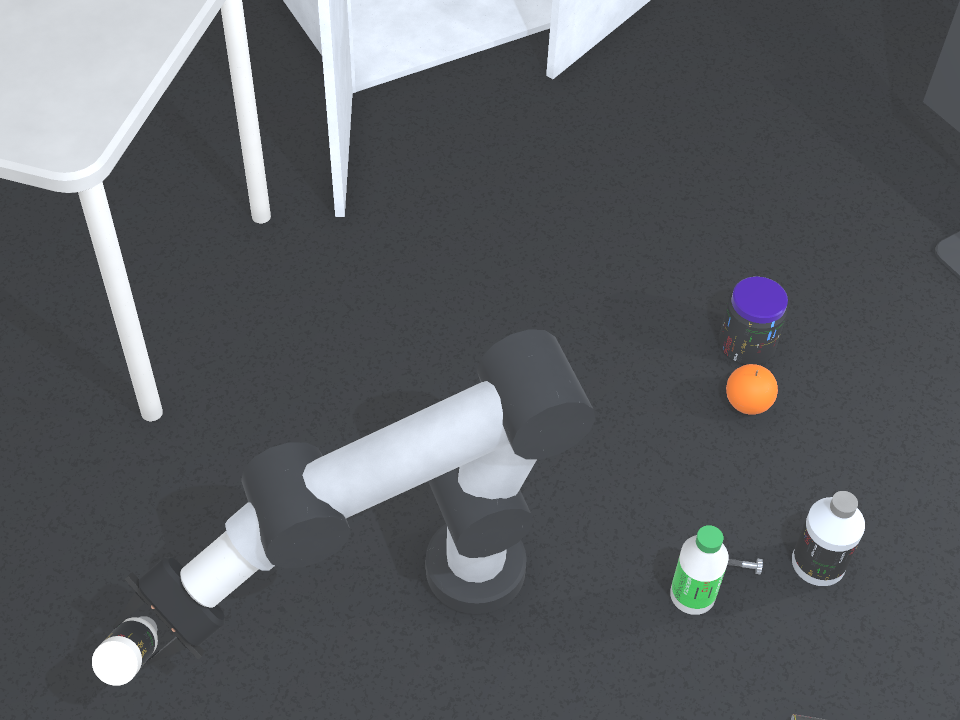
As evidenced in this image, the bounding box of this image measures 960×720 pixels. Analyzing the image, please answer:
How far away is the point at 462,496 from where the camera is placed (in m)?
1.54

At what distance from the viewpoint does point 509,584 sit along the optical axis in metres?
1.66

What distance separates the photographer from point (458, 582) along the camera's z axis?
1.66 m

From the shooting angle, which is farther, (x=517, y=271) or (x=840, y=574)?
(x=517, y=271)

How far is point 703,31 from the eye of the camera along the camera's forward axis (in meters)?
2.37

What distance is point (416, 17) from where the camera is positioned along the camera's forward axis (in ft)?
7.72

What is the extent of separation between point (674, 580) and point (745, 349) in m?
0.38

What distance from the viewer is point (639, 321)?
6.455ft

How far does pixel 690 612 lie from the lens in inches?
66.18

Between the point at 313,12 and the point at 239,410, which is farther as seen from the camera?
the point at 313,12

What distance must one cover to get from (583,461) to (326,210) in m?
0.58

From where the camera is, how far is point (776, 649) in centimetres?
165.8

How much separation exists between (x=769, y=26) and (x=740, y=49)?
8.5cm

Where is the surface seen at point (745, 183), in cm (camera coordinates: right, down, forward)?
(41.0, -27.3, 214.4)

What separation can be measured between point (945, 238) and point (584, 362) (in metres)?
0.60

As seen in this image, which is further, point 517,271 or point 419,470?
point 517,271

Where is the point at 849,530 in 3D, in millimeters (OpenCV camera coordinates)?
(435, 201, 1631)
